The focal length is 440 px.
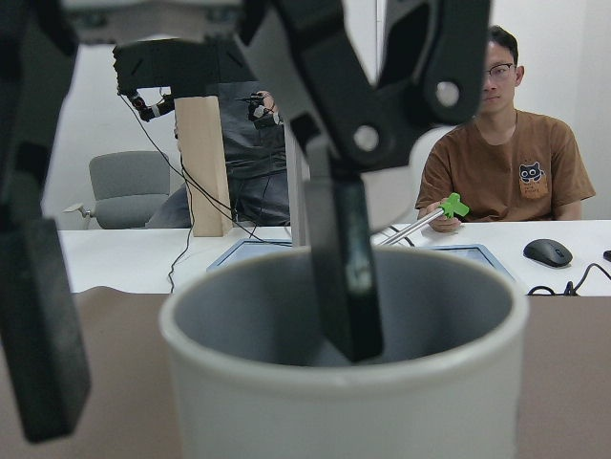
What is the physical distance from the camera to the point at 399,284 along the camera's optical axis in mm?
150

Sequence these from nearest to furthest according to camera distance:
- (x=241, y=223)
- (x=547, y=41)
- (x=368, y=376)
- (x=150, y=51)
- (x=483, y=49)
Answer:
(x=368, y=376) < (x=483, y=49) < (x=150, y=51) < (x=241, y=223) < (x=547, y=41)

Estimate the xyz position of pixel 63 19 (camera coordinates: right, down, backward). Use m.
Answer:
(-0.048, -0.041, -0.086)

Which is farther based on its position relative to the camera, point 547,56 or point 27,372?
point 547,56

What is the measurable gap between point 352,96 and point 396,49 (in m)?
0.02

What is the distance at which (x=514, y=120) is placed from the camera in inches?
57.62

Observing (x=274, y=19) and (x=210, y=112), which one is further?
(x=210, y=112)

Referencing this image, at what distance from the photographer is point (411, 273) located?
0.15 meters

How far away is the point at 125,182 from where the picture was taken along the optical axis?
8.180ft

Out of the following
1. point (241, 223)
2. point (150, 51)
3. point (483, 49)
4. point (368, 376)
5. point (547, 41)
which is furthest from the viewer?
point (547, 41)

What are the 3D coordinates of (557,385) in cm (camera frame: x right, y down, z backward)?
(24.1, 15.2, -42.4)

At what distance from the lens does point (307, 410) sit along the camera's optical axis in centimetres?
7.9

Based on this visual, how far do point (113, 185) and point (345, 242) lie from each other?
2.63 metres

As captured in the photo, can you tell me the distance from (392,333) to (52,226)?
110 mm

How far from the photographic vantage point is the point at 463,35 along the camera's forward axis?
98 millimetres

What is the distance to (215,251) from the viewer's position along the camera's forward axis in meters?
1.18

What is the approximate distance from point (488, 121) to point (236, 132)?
2.838 feet

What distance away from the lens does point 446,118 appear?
100 mm

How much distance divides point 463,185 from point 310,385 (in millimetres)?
1530

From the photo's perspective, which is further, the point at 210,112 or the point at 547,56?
the point at 547,56

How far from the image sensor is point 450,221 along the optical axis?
3.846ft

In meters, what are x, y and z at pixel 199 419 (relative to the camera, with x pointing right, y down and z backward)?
(-0.022, 0.040, -0.092)

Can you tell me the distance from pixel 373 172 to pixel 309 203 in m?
0.02
